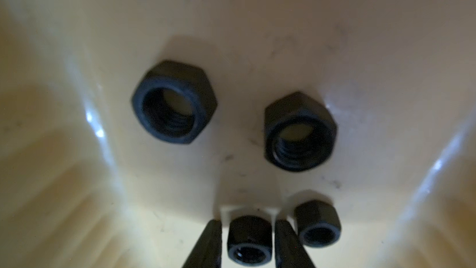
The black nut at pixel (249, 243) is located 14 mm from the end effector's fingertips.
